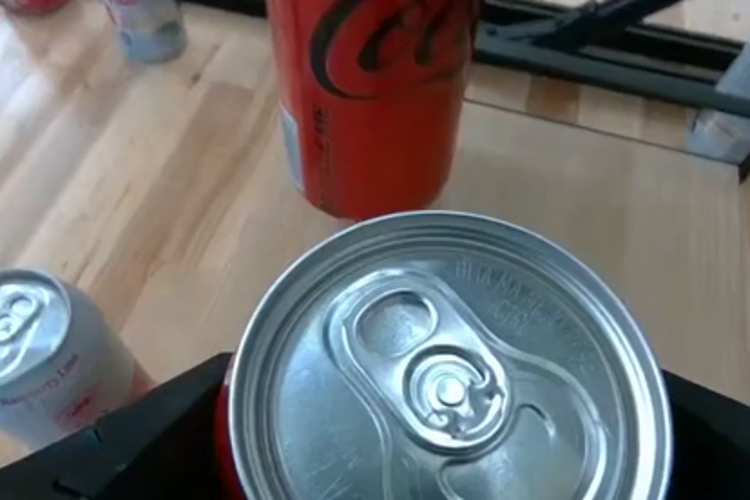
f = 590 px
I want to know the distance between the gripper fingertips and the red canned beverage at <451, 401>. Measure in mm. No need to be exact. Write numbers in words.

Thirty-five millimetres

